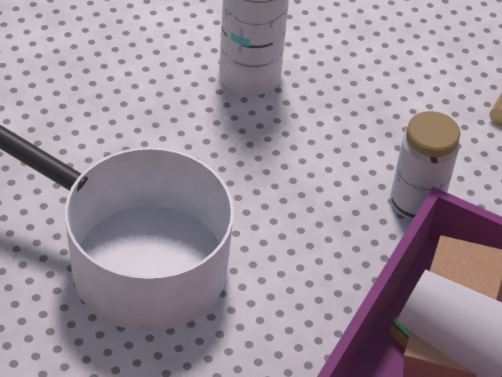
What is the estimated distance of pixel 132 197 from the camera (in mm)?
1375

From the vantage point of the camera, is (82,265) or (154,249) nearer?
(82,265)

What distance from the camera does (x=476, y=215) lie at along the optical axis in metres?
1.320

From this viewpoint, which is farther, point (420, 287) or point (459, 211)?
point (459, 211)

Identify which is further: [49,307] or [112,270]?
[49,307]

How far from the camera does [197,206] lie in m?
1.368

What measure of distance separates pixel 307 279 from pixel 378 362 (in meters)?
0.125

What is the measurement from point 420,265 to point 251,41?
1.060ft

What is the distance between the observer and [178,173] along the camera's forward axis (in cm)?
134.5

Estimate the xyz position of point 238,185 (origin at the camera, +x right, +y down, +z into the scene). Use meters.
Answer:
(-0.014, -0.003, 1.423)

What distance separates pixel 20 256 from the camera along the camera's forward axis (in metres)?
1.343

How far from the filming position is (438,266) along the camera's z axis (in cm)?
124.7

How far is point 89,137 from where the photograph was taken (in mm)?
1457

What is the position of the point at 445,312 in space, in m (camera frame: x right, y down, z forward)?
(0.180, 0.115, 1.171)

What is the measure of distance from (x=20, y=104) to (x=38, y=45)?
0.101 metres

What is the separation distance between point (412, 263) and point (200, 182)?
246mm

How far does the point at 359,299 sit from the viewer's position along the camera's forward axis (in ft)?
4.367
